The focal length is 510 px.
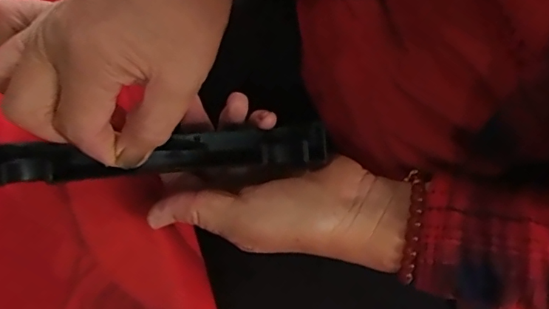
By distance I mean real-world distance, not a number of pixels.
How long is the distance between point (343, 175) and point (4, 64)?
0.612ft

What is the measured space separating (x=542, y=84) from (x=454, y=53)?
3.05 inches

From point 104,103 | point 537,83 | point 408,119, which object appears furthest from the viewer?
point 408,119

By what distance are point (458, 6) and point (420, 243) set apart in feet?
0.430

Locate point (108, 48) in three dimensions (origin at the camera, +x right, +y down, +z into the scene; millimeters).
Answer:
(-74, -48, 231)

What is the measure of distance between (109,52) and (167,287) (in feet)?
0.502

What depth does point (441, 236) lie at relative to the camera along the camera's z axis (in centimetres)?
27.1

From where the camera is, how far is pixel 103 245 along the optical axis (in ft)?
1.052

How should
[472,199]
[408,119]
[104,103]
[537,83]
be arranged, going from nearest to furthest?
[537,83] < [104,103] < [472,199] < [408,119]

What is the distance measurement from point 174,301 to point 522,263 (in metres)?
0.200

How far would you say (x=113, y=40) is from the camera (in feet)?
0.759

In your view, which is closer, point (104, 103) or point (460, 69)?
point (104, 103)

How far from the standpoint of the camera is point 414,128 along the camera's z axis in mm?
316

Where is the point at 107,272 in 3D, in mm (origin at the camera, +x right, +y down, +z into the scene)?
(-100, 71, 316)

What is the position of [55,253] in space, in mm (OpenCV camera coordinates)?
(-132, 60, 320)

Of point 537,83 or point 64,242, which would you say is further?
point 64,242

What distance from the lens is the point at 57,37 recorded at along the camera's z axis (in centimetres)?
23.9

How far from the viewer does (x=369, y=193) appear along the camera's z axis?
293mm

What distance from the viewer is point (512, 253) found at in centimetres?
26.2

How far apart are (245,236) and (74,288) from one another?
112mm

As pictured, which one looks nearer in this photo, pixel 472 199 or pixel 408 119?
pixel 472 199

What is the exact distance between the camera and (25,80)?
245 millimetres

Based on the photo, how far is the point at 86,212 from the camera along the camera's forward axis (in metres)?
0.326
